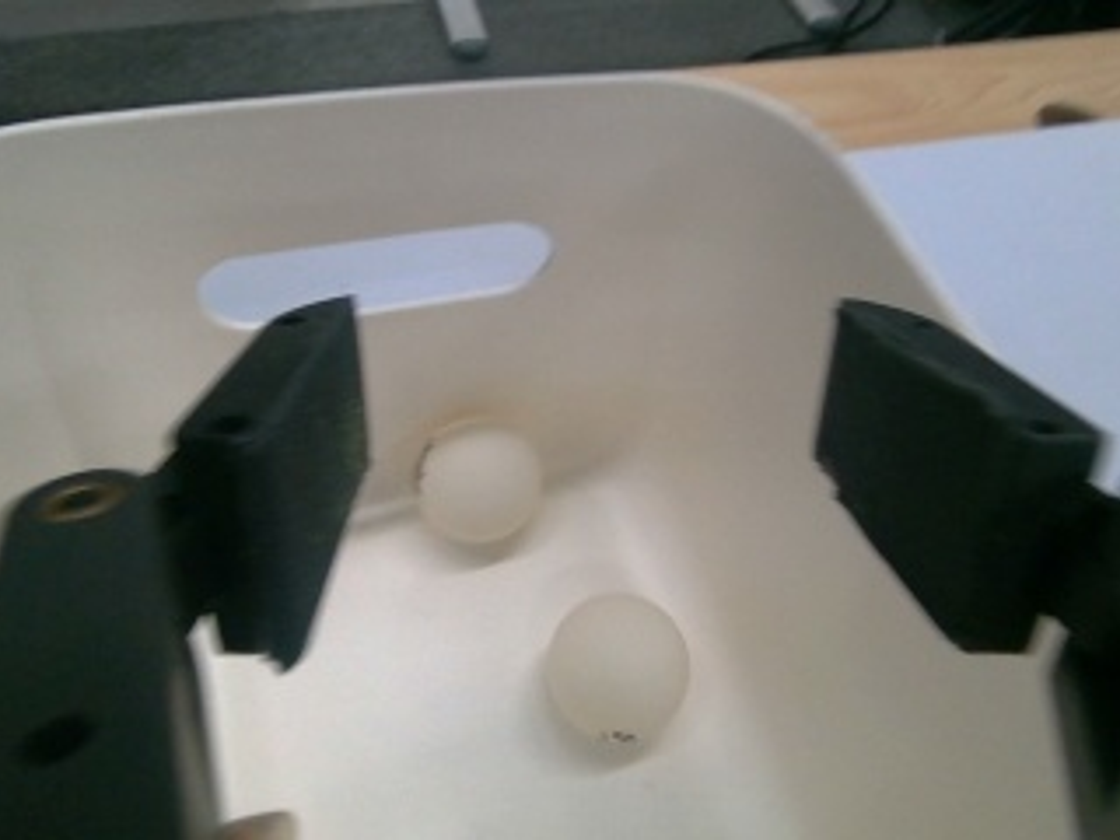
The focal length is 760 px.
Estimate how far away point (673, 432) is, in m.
0.239
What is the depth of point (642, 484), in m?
0.261
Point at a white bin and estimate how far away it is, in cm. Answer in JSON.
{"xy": [19, 348], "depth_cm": 15.6}
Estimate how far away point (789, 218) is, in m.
0.162
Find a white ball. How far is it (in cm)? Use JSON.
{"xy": [614, 656], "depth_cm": 22.1}
